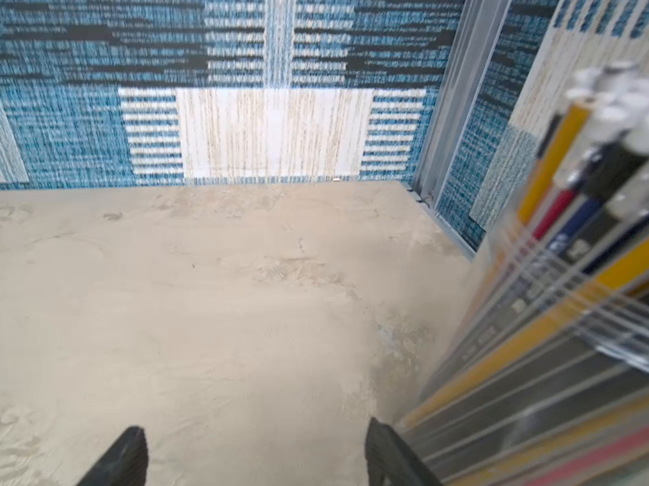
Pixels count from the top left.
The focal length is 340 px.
What's the z-distance of the surface at x=592, y=484 from the camera in inches? Digits only. -> 5.3
What depth does the camera see the surface at x=160, y=92 at in inches? Digits only. -> 15.5
I'm trying to figure out if the surface at x=410, y=81 or the surface at x=631, y=422 is closer to the camera. Which? -> surface at x=631, y=422
which of the surface at x=206, y=99 and the surface at x=76, y=337 does the camera see from farther away -> surface at x=206, y=99
If I'm looking through this camera, how far away is the surface at x=233, y=412 in inches? Digits only. -> 8.0
Please estimate how far the surface at x=76, y=337 lies from the surface at x=206, y=99. [inches] Digits only. -> 12.1
